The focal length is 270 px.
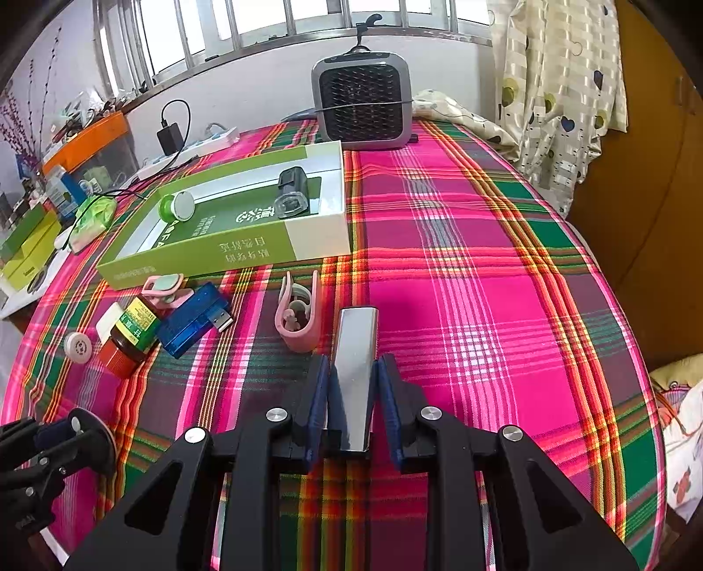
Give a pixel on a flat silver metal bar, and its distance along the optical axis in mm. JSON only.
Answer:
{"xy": [354, 352], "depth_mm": 125}

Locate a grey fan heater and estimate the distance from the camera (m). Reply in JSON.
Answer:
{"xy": [363, 106], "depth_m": 0.255}

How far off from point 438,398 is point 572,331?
0.320 ft

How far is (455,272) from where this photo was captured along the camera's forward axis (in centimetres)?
16.2

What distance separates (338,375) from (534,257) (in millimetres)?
159

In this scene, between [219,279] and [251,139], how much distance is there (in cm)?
39.1

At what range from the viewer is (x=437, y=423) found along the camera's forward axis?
72 millimetres

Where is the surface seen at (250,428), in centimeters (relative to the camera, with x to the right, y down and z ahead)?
(-2.9, 4.0, 7.0)

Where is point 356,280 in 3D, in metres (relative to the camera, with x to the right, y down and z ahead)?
(0.004, -0.009, 0.167)

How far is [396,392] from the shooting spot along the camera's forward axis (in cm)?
9.0

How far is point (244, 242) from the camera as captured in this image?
0.546 ft

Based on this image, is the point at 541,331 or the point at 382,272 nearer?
the point at 541,331

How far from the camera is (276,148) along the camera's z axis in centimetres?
34.5

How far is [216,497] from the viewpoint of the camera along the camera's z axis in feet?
0.178

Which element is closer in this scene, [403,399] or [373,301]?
[403,399]

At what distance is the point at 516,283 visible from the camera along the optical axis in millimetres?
150

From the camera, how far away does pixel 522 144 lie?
458 mm

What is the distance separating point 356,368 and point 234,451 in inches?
2.69

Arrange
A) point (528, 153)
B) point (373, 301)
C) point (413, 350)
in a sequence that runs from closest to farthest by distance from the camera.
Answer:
point (413, 350) → point (373, 301) → point (528, 153)
